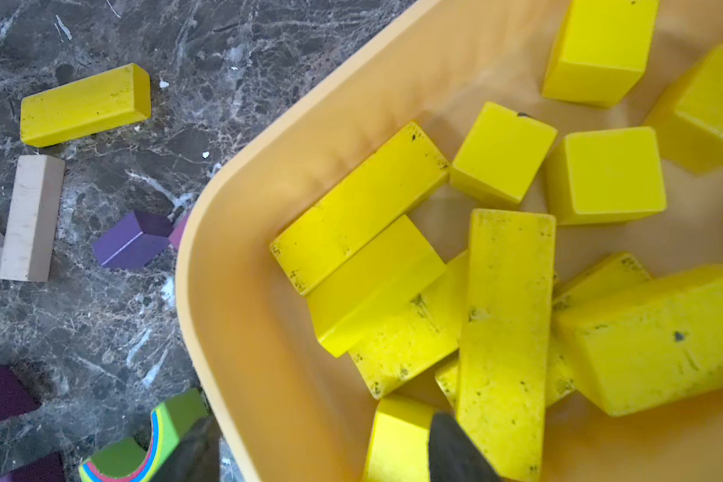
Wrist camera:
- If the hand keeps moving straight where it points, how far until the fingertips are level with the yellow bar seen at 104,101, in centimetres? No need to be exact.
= 18
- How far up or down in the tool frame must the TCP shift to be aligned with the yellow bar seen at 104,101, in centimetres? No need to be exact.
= up by 4
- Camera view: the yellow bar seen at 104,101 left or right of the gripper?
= left
